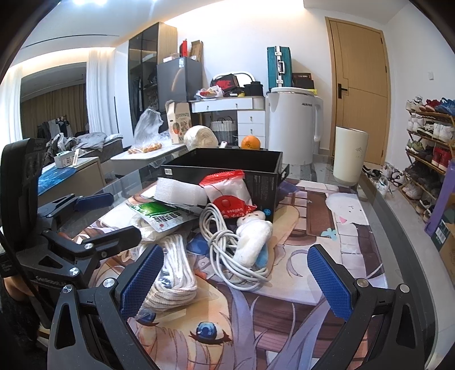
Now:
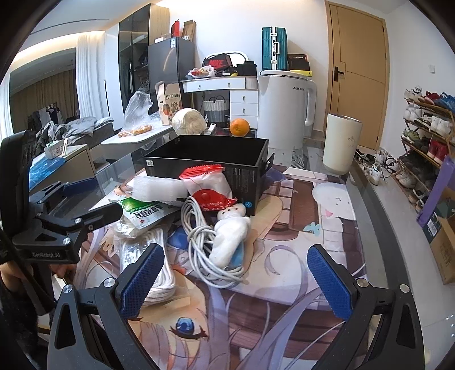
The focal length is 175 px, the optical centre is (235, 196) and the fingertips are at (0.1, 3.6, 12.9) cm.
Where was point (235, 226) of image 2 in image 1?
[260, 226]
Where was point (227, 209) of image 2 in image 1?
[247, 215]
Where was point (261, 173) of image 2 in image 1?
[278, 182]
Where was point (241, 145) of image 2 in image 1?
[257, 155]
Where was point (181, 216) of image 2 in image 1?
[200, 223]
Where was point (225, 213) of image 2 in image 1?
[246, 219]
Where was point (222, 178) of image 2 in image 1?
[243, 185]
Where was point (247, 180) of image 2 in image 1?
[267, 187]
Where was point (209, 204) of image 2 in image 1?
[229, 211]
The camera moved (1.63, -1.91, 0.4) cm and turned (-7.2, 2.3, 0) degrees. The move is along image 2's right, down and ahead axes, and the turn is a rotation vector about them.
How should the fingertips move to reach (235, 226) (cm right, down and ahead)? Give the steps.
Match in image 1: (260, 226)
Lens distortion: small
Corrected for the turn = (260, 226) rotated by (7.2, -2.3, 0) degrees = (253, 204)
Parallax in y = 204 - 226 = -22 px
Pixels from centre = 204 - 196 = 8 px
Depth = (focal length · move down - pixels from centre · move ahead) / parallax = (175 · (-1.91) - 8 · 0.4) / (-22) = (-334.25 - 3.2) / (-22) = -337.45 / (-22) = 15.3 cm
Right of the camera = (x - centre x) · depth / focal length = (235 - 235) · 15.3 / 175 = 0.0 cm
Down from the camera = (y - centre y) · depth / focal length = (226 - 196) · 15.3 / 175 = 2.6 cm
Offset = (right, down, depth) - fingertips = (0.0, 2.6, 15.3) - (0.1, 3.6, 12.9) = (-0.1, -1.0, 2.4) cm
Would closing now pinch that exact spot? no
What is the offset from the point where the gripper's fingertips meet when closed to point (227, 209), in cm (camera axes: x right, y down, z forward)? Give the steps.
Match in image 1: (247, 215)
Lens distortion: small
Corrected for the turn = (247, 215) rotated by (7.2, -2.3, 0) degrees = (240, 193)
Parallax in y = 193 - 209 = -16 px
Pixels from centre = 193 - 196 = -3 px
Depth = (focal length · move down - pixels from centre · move ahead) / parallax = (175 · (-1.91) - (-3) · 0.4) / (-16) = (-334.25 - (-1.2)) / (-16) = -333.05 / (-16) = 20.8 cm
Right of the camera ≈ -1.1 cm
Down from the camera ≈ 1.4 cm
Offset = (right, down, depth) - fingertips = (-1.1, 1.4, 20.8) - (0.1, 3.6, 12.9) = (-1.2, -2.2, 7.9) cm
Would closing now pinch that exact spot? no
